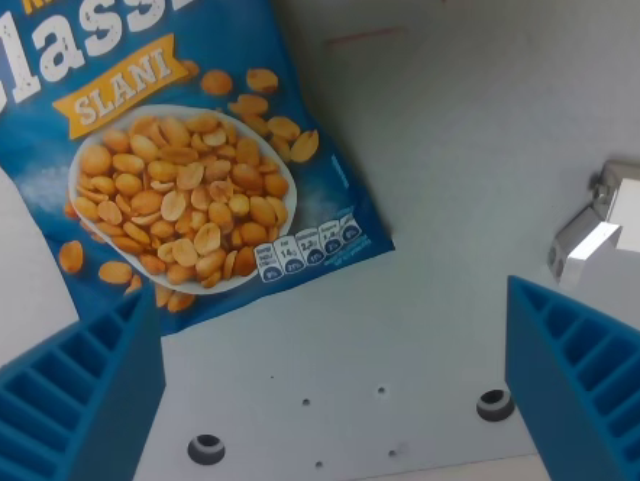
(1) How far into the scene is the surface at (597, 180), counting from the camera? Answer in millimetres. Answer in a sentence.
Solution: Relative to the camera, the surface at (597, 180) sits at a depth of 306 mm.
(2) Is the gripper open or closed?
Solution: It is open.
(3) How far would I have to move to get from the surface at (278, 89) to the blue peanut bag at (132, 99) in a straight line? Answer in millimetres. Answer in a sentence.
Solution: In the real scene, the surface at (278, 89) and the blue peanut bag at (132, 99) are separated by 46 mm, point to point.
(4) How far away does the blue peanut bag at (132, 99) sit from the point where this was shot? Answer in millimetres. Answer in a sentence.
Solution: The picture puts the blue peanut bag at (132, 99) at a depth of 276 mm.
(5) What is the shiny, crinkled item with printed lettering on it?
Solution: It is a bag of peanuts.
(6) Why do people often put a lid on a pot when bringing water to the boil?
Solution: A lid keeps the heat in, so the water boils sooner.
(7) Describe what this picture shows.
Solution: A blue bag of peanuts lies on a pale surface with some small holes and dark-rimmed rings, with a metal fitting at the right and two blue gripper fingers at the lower edges.
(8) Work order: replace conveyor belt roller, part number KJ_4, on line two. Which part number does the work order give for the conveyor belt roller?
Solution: The part number is KJ_4.
